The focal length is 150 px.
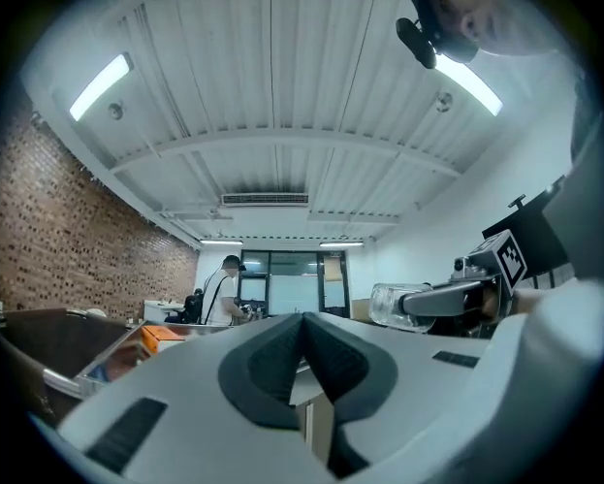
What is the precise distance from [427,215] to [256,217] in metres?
4.54

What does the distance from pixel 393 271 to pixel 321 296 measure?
2.79 m

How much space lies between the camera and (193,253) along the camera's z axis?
5.20m

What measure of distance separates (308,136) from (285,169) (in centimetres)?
101.3

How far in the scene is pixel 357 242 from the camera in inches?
211.11

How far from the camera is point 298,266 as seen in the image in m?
5.81

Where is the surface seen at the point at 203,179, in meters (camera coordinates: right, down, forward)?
(-2.147, -1.326, 2.683)

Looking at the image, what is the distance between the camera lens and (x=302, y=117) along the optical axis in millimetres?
1732

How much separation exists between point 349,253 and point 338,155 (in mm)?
4026

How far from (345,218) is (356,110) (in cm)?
292.8

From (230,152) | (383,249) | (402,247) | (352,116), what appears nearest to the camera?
(352,116)

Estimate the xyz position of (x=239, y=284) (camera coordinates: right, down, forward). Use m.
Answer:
(-2.434, 1.682, 5.414)

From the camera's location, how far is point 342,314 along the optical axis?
527.4 centimetres

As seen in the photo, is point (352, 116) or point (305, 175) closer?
point (352, 116)

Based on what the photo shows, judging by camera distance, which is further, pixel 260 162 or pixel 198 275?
pixel 198 275

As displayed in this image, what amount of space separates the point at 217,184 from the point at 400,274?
569.8 centimetres

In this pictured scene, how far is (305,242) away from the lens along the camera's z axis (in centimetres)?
575.4

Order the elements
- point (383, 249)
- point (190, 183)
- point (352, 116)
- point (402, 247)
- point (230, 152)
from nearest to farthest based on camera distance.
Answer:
point (352, 116) < point (230, 152) < point (190, 183) < point (402, 247) < point (383, 249)

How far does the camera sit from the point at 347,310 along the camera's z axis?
5.26 meters

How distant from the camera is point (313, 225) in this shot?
452.4 centimetres

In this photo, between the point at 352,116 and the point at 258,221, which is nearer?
the point at 352,116

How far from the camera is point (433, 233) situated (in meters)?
2.91

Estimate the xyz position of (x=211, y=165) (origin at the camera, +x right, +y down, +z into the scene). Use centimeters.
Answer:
(-182.6, -152.8, 248.0)
